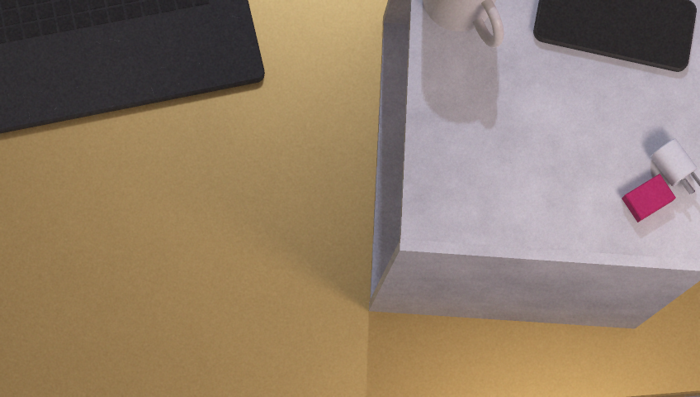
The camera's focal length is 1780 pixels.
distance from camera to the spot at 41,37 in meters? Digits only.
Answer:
1.96
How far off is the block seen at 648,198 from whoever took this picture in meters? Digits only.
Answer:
1.66
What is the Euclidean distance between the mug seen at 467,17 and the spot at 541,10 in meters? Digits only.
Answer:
0.08
